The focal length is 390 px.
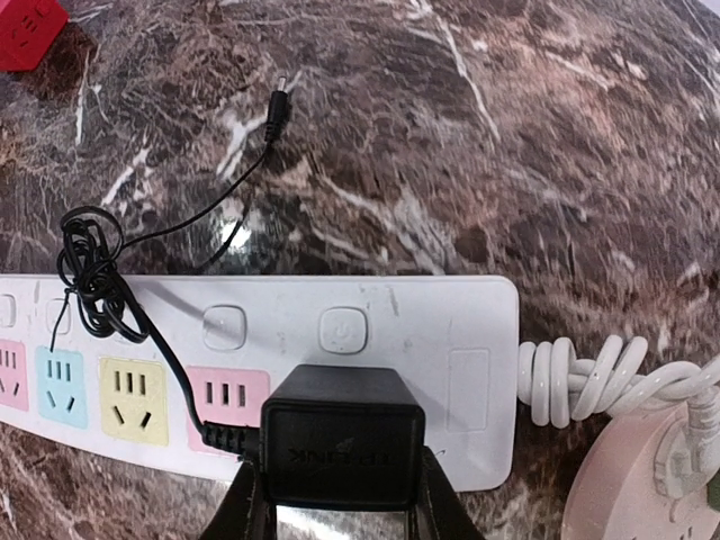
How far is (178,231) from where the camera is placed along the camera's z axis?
0.566ft

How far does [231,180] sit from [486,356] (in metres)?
0.14

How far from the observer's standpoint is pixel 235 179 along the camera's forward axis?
0.17 metres

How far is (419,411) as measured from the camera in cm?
7.7

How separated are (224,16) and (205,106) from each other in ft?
0.24

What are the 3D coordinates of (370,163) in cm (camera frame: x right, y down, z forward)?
(1.0, -4.9, 17.2)

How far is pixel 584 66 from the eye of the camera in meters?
0.17

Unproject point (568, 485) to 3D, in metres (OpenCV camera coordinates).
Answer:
(0.101, 0.099, 0.139)

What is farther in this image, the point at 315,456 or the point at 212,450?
the point at 212,450

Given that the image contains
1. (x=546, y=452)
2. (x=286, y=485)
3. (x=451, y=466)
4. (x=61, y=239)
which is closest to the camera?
(x=286, y=485)

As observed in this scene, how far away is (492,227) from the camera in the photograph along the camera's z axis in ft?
0.53

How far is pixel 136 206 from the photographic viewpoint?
0.18 metres

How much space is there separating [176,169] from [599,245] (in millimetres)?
212

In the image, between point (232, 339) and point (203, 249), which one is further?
point (203, 249)

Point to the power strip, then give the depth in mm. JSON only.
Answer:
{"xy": [371, 326], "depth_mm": 125}

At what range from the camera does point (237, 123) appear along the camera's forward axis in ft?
0.59

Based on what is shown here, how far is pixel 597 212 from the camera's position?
160mm

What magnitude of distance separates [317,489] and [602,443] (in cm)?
11.6
